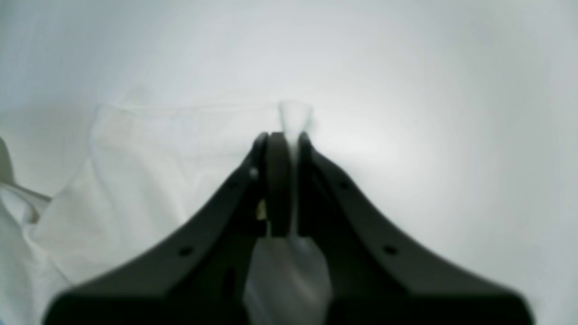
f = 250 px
Operator: If I'm looking through this camera, how far away is point (x=370, y=214) (centimetres)?
Robot: Roughly 7.1 cm
Operator: does point (x=357, y=199) sit further than 5 cm away from the lens
True or false?
Robot: True
Operator: Would you say point (x=353, y=226) lies more than 2.7 cm from where the camera is? True or false?
Robot: True
